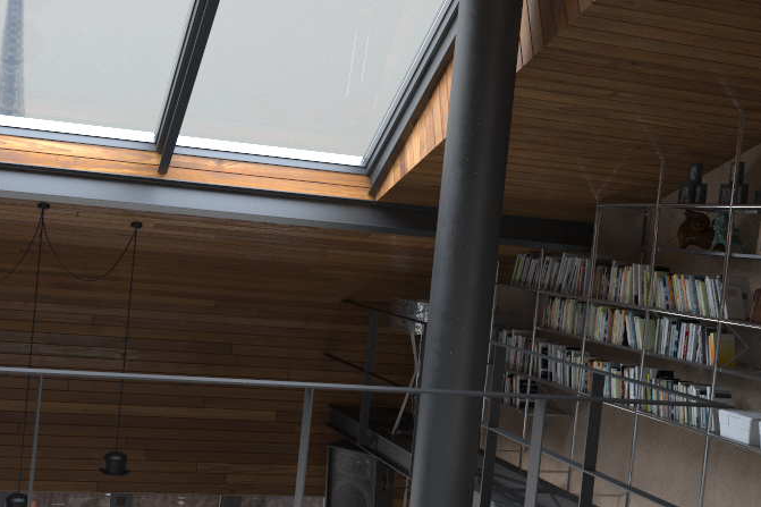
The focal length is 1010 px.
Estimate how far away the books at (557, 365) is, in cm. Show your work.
Edge pixels: (557, 343), (554, 382)
Actual size ≈ 25.4 cm
Size in the image = √((557 - 554)² + (382 - 343)²) = 39 px
Distance from the camera = focal length · actual size / size in the image = 1010 · 25.4 / 39 = 657.8 cm
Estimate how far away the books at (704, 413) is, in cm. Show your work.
Edge pixels: (701, 384), (704, 429)
Actual size ≈ 23.8 cm
Size in the image = √((704 - 701)² + (429 - 384)²) = 45 px
Distance from the camera = focal length · actual size / size in the image = 1010 · 23.8 / 45 = 534.2 cm
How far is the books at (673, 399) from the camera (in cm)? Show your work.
Edge pixels: (647, 392), (706, 407)
Actual size ≈ 33.3 cm
Size in the image = √((706 - 647)² + (407 - 392)²) = 61 px
Distance from the camera = focal length · actual size / size in the image = 1010 · 33.3 / 61 = 551.4 cm
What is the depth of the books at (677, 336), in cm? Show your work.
Edge pixels: (676, 321), (676, 358)
Actual size ≈ 20.1 cm
Size in the image = 358 - 321 = 37 px
Distance from the camera = focal length · actual size / size in the image = 1010 · 20.1 / 37 = 548.7 cm
